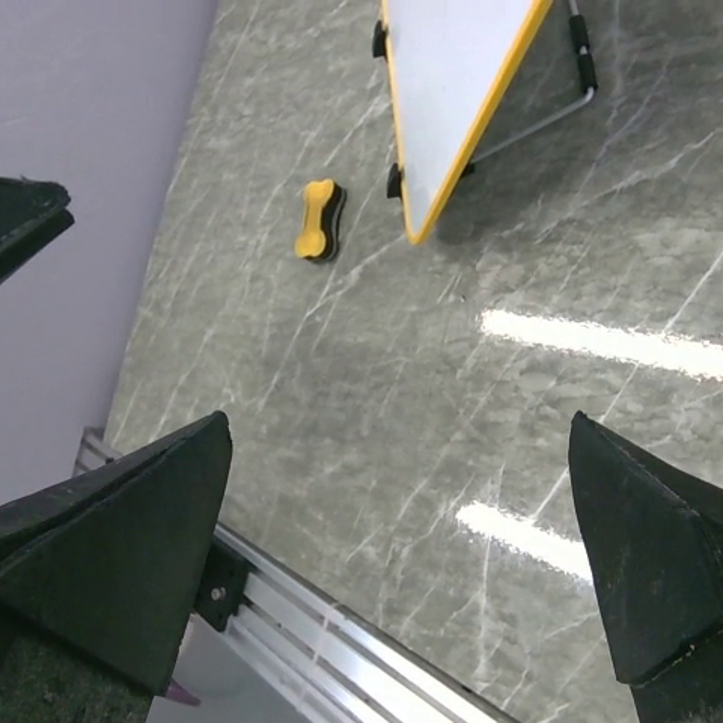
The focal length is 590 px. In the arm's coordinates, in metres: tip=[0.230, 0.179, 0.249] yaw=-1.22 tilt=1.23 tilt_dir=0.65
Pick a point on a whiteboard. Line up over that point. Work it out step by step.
Whiteboard: pixel (457, 51)
Going straight down, the gripper lands at: (684, 472)
Gap right in the image ≈ -0.068 m
Gap up in the image ≈ 0.238 m
Image right, in the arm's axes = (cos(yaw), sin(yaw)) = (cos(-1.22), sin(-1.22)) = (0.344, -0.939)
Image up, in the arm's axes = (-sin(yaw), cos(yaw)) = (0.939, 0.344)
Move = gap right · image right + gap up · image up = -0.068 · (0.344, -0.939) + 0.238 · (0.939, 0.344) = (0.200, 0.146) m
Target = tip + move = (0.230, 0.179) + (0.200, 0.146) = (0.430, 0.325) m
Length of the move = √(0.200² + 0.146²) = 0.248 m
Lined up before moving (within 0.02 m)? 0.248 ≥ 0.02, so no
